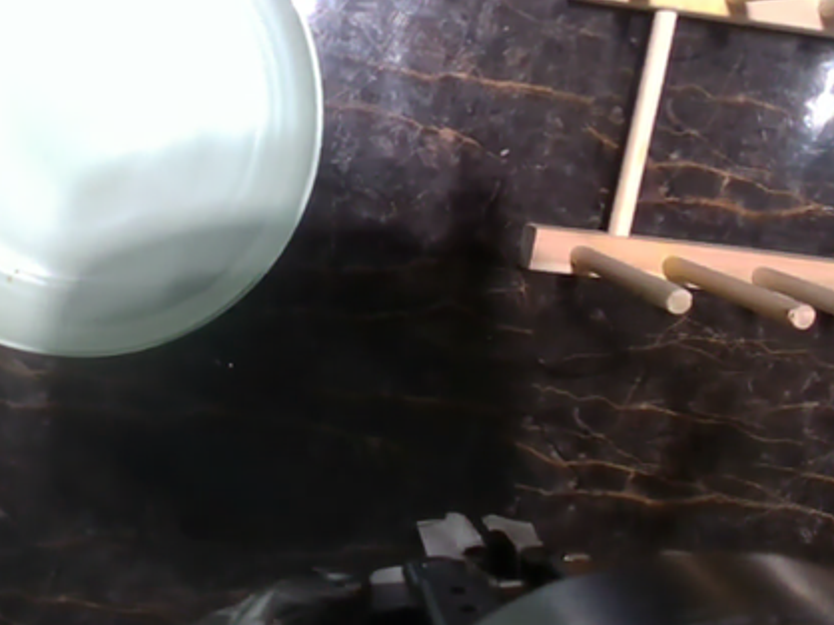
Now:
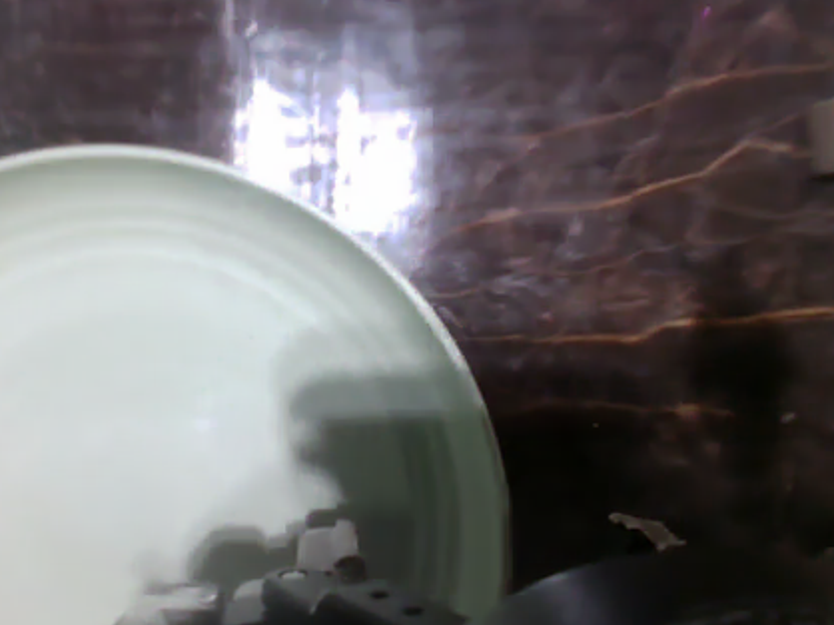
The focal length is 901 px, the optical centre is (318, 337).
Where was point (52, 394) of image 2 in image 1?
[54, 18]
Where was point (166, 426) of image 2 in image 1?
[133, 64]
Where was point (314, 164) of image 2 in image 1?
out of view
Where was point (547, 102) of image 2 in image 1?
out of view
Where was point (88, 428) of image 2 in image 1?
[76, 51]
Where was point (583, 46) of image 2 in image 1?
out of view
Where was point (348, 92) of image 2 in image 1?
out of view
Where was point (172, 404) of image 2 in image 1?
[141, 48]
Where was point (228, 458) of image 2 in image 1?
[174, 99]
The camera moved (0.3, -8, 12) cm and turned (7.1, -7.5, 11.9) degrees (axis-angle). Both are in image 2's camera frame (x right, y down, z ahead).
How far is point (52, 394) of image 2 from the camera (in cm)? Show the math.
Match in image 1: (54, 18)
Lens distortion: small
Corrected for the turn = (54, 18) rotated by (-7.1, 7.5, -11.9) degrees = (139, 191)
Parallax in y = 191 − 394 = -203 px
Pixels from centre = 191 − 337 = -146 px
Depth = (focal length × move down − pixels from centre × move ahead) / parallax = (901 × (-8) − (-146) × 12) / (-203) = (-7208 − (-1752)) / (-203) = -5456 / (-203) = 26.9 cm
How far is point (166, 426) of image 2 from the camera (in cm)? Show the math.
Match in image 1: (133, 64)
Lens distortion: small
Corrected for the turn = (133, 64) rotated by (-7.1, 7.5, -11.9) degrees = (218, 215)
Parallax in y = 215 − 426 = -211 px
Pixels from centre = 215 − 337 = -122 px
Depth = (focal length × move down − pixels from centre × move ahead) / parallax = (901 × (-8) − (-122) × 12) / (-211) = (-7208 − (-1464)) / (-211) = -5744 / (-211) = 27.2 cm
